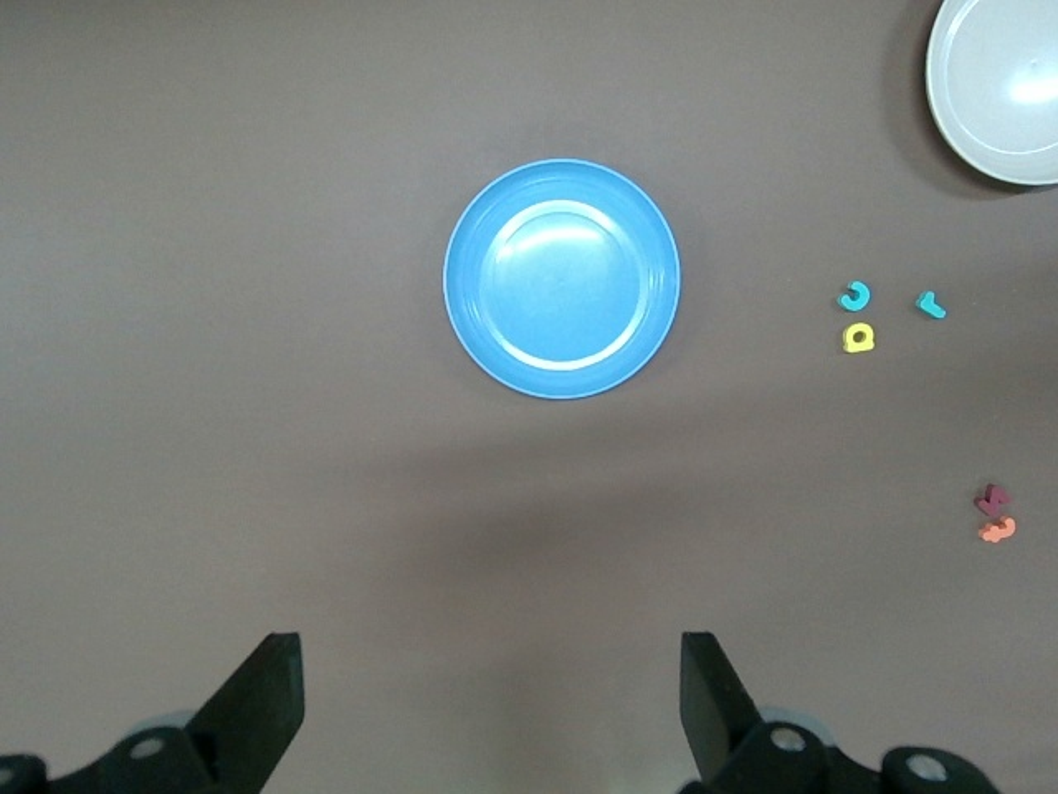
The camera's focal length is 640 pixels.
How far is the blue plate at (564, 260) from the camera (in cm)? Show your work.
Actual span ≈ 19.8 cm
Edges: (561, 159), (561, 397)
Span in pixels = 397 − 159 = 238 px
Distance = focal length × actual span / span in pixels = 640 × 19.8 / 238 = 53.2 cm
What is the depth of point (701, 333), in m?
0.567
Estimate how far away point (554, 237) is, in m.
0.548
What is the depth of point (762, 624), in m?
0.611
